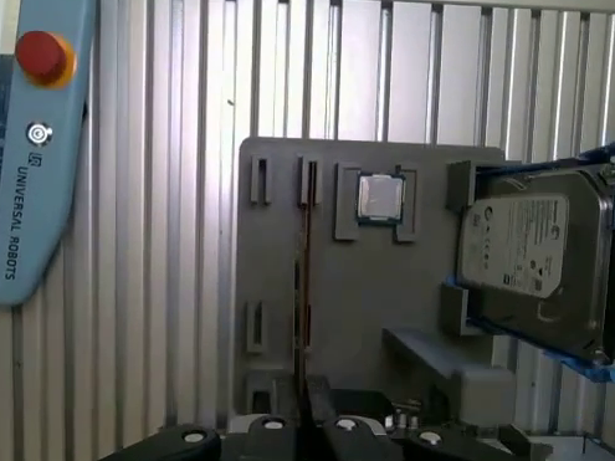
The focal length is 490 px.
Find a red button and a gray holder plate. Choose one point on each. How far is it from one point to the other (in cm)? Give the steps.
Red button: pixel (42, 56), depth: about 31.2 cm
Gray holder plate: pixel (411, 301), depth: about 38.4 cm
Offset in the image plane: about 30.5 cm
Depth offset = 38.4 - 31.2 = 7.2 cm
Straight-line distance = sqrt(offset in the image plane^2 + depth offset^2) = sqrt(30.5^2 + 7.2^2) = 31.3 cm
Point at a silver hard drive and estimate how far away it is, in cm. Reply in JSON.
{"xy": [529, 264], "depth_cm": 29.1}
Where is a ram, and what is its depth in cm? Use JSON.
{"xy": [302, 275], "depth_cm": 37.6}
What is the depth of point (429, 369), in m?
0.294
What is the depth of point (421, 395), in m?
0.388
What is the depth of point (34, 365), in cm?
38.0
